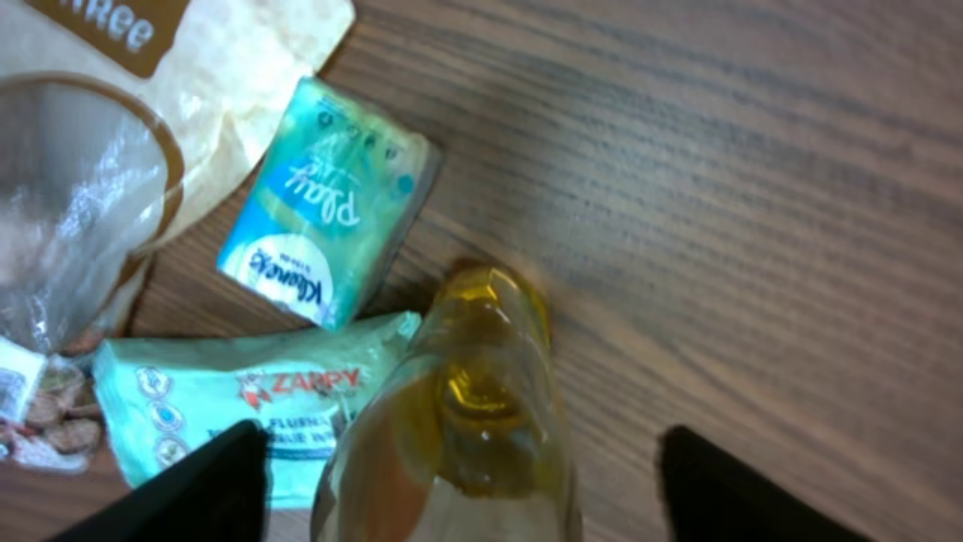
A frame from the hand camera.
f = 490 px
Suppose a haze effect is added that grows stronger toward the bottom of the picture; which of the teal Kleenex tissue pack at (x=324, y=204) or the mint Zappy wipes packet at (x=258, y=398) looks hazier?
the mint Zappy wipes packet

If each half of the frame held a separate inventory, which half's inventory, right or left, would be missing the teal Kleenex tissue pack at (x=324, y=204)?
right

Taking the top-left corner as the origin, which would have the maximum y pixel coordinate, the mint Zappy wipes packet at (x=258, y=398) or the teal Kleenex tissue pack at (x=324, y=204)?
the mint Zappy wipes packet

